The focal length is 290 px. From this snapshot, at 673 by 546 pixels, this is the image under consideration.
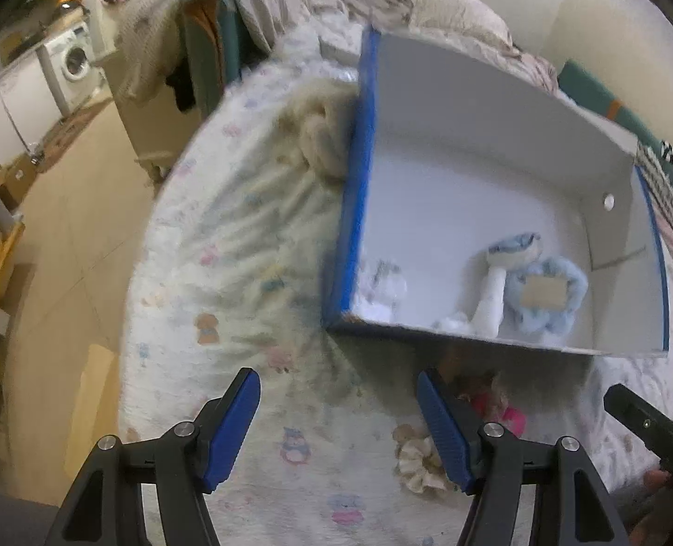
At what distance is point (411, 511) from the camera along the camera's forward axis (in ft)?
0.494

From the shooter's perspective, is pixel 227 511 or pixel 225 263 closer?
pixel 227 511

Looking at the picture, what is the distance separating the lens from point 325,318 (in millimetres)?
210

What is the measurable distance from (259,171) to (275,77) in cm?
22.5

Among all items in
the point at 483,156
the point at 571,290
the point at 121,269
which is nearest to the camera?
the point at 571,290

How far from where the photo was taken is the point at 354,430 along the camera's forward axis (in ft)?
0.602

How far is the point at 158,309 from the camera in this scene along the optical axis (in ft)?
0.680

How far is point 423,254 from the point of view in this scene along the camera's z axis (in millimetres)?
250

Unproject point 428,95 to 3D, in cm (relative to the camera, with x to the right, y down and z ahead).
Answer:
(8.7, -17.2, 22.7)

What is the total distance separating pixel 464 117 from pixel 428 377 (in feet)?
0.867

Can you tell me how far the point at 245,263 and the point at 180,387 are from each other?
0.117 m

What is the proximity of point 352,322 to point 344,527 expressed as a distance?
0.154m

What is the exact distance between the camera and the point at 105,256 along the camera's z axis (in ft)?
2.536

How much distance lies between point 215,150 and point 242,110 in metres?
0.084

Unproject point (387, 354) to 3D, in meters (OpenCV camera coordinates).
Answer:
(0.040, 0.063, 0.215)

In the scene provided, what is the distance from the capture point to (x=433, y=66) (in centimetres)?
19.2

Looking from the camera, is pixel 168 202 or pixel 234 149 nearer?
pixel 168 202

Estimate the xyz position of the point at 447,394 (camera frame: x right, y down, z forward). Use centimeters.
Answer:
(3.9, 4.2, 8.9)

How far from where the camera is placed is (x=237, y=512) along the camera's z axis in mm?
138

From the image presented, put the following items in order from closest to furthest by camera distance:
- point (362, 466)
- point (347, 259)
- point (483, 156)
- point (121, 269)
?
point (347, 259)
point (362, 466)
point (483, 156)
point (121, 269)

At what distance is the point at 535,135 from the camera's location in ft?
0.754

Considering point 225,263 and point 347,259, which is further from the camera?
point 225,263

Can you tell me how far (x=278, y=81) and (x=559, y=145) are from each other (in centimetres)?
40.5
